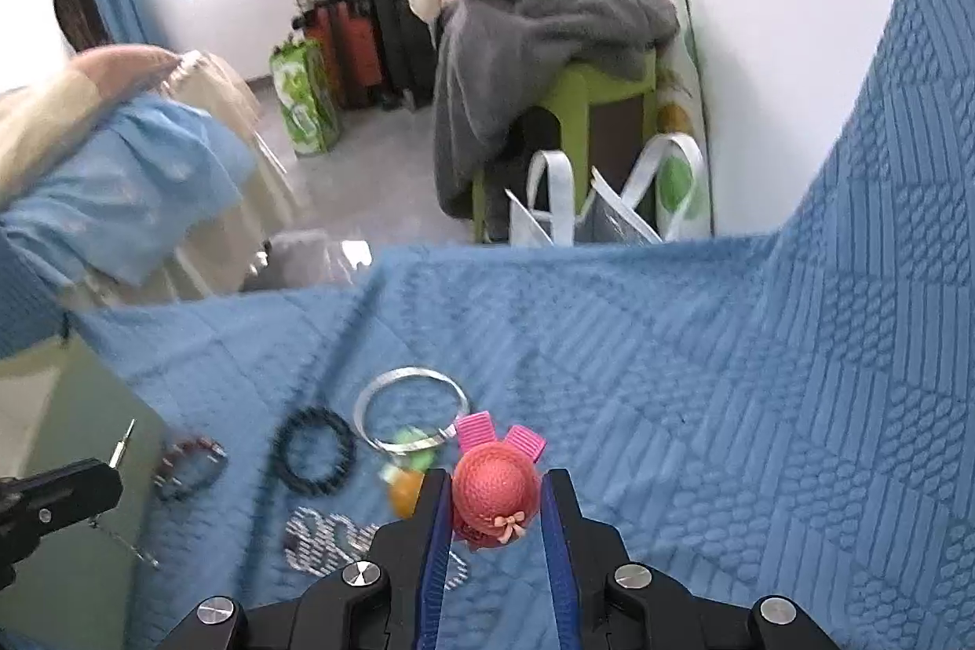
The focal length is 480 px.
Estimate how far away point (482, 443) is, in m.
0.131
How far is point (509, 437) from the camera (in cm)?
13.4
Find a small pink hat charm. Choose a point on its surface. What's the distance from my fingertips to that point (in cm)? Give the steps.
Where the fingertips would meet: pixel (495, 491), depth ≈ 12.9 cm
Small pink hat charm: pixel (495, 491), depth ≈ 11.7 cm
Forward = object depth − fingertip depth = 11.7 − 12.9 = -1.2 cm
Right of the fingertips ≈ 0.0 cm
Down from the fingertips ≈ -0.4 cm
Distance = √(forward² + right² + down²) = √((-1.2)² + 0.0² + (-0.4)²) = 1.3 cm
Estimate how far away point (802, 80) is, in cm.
39.7
